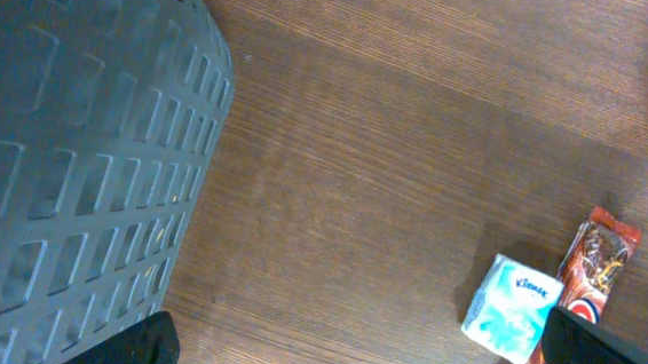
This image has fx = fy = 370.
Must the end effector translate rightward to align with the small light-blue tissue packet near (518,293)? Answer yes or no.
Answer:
Yes
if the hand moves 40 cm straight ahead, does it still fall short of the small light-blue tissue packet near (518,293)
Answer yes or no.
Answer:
No
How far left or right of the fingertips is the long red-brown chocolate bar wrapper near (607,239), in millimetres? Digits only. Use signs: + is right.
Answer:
197
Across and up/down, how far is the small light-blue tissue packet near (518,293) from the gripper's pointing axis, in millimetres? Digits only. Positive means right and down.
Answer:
[123, 125]
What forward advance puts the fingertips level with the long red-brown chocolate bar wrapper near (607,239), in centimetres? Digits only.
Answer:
18.2
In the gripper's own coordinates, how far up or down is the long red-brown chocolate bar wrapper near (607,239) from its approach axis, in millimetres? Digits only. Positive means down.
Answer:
88
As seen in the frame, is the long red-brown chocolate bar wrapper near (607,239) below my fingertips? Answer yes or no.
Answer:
No
